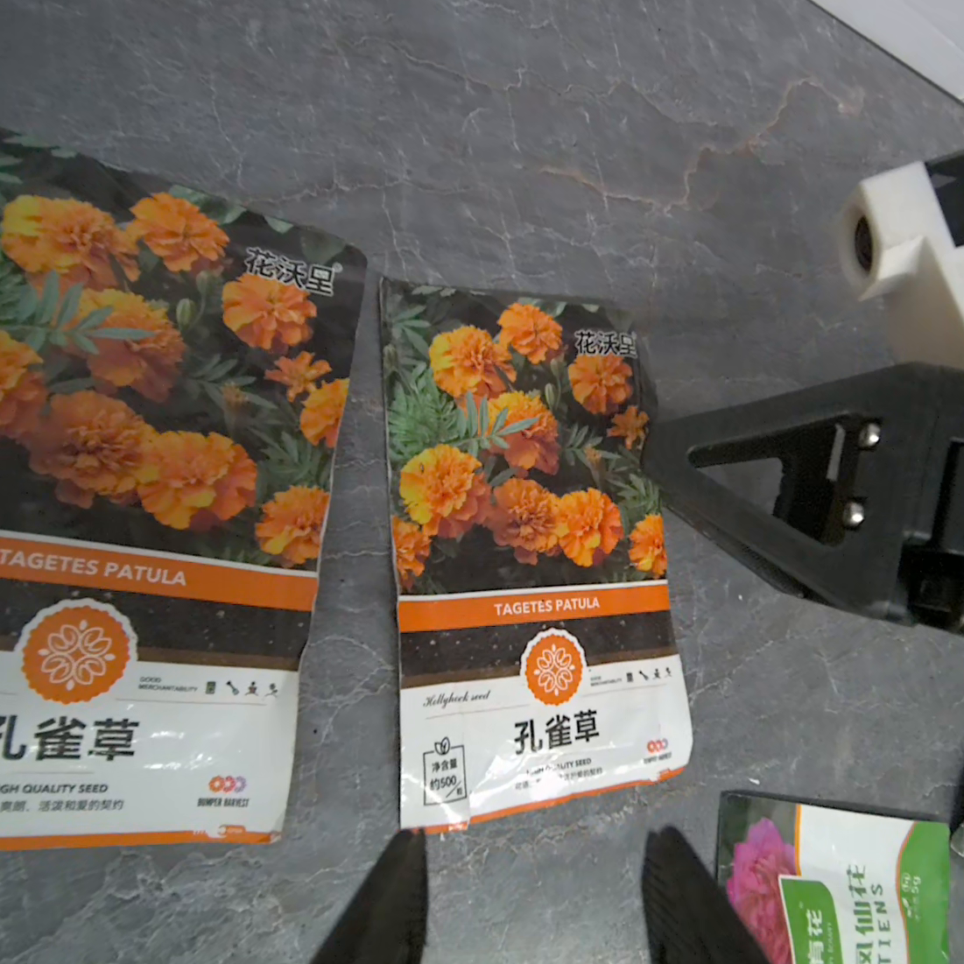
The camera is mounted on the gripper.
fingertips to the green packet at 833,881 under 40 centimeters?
Yes
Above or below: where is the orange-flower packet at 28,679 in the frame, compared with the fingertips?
The orange-flower packet at 28,679 appears above the fingertips in the frame.
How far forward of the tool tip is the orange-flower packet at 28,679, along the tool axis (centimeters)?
Something like 5 centimeters.
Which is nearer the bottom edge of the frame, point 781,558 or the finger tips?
The finger tips are closer to the bottom edge than point 781,558.
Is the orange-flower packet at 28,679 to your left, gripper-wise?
Yes
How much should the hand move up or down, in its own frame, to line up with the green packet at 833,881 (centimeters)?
Move 16 centimeters down.
